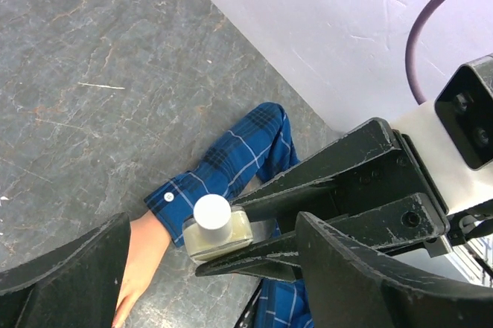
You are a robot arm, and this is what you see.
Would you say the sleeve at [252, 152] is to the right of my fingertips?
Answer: yes
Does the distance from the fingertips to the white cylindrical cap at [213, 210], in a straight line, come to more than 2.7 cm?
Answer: no
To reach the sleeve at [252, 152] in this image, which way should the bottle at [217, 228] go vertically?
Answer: up
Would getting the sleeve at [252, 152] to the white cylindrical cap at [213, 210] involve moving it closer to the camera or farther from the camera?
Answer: closer
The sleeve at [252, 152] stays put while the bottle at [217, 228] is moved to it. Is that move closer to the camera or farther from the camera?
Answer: farther
